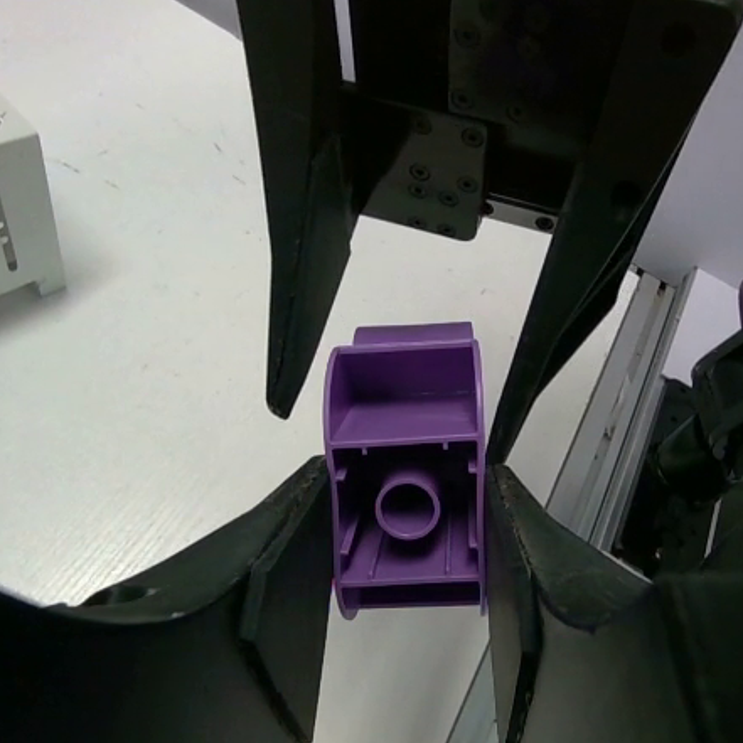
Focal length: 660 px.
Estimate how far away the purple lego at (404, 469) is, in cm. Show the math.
True size ≈ 3.1 cm
Edge pixels: (331, 474), (484, 465)
Size in the image = √((484 − 331)² + (474 − 465)²) = 153 px
Distance from the camera = focal length × true size / size in the image = 660 × 3.1 / 153 = 13.4 cm
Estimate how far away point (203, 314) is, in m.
0.501
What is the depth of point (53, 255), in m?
0.445
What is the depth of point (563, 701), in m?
0.053
